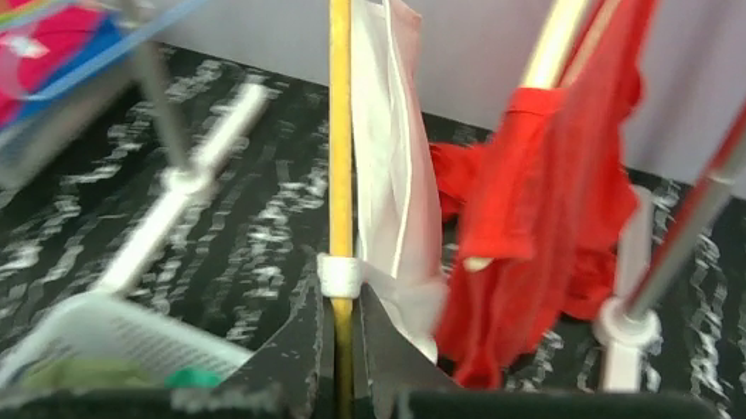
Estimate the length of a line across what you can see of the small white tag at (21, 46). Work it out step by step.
True span ≈ 6.3 cm
Opposite edges: (0, 39), (44, 54)
Span in pixels = √((44 - 0)² + (54 - 39)²) = 46 px
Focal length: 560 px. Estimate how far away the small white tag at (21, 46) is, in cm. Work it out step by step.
Distance from the camera = focal length · true span / span in pixels = 560 · 6.3 / 46 = 76.7 cm
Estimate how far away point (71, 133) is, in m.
0.77
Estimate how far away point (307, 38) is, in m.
0.78
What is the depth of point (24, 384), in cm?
45.2
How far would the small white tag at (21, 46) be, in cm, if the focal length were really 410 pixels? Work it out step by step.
Distance from the camera = focal length · true span / span in pixels = 410 · 6.3 / 46 = 56.2 cm
